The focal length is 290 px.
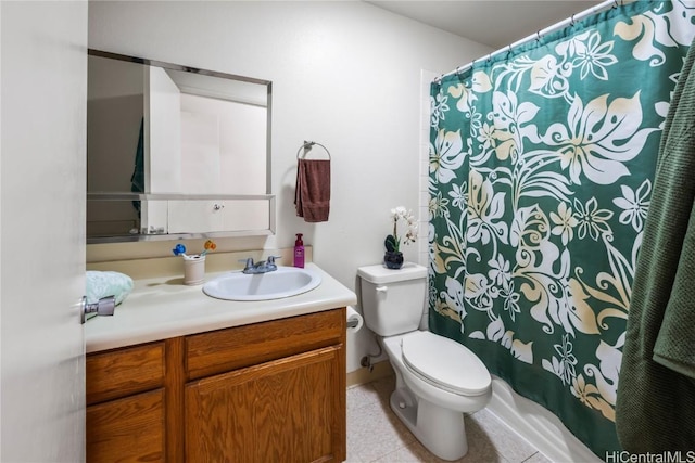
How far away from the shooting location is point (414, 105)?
6.24ft

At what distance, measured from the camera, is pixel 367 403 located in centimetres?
172

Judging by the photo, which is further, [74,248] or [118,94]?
[118,94]

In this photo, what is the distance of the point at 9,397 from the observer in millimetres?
260

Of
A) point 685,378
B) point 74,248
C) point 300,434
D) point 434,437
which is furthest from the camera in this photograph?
point 434,437

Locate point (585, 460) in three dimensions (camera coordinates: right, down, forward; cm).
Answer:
(101, 97, 124)

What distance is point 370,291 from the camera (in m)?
1.69

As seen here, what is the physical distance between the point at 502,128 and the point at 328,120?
0.91 meters

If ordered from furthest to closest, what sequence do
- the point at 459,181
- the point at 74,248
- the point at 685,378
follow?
1. the point at 459,181
2. the point at 685,378
3. the point at 74,248

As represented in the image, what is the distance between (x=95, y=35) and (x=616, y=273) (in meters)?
2.24

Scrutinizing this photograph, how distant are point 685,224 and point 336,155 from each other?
4.53ft

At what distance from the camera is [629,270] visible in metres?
1.05

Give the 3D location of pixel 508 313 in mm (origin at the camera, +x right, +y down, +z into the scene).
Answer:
(815, 417, 1484)

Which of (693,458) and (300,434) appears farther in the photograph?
(300,434)

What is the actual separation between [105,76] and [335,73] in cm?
105

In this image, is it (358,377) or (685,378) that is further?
(358,377)

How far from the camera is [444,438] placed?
4.44 feet

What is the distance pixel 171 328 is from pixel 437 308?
1.53m

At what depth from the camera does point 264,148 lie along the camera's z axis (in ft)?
4.96

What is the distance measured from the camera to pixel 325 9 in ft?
5.27

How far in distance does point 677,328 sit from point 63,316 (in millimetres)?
1161

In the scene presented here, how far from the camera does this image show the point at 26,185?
0.29m

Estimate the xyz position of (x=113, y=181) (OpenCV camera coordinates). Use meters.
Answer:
(-0.98, -0.21, 1.23)
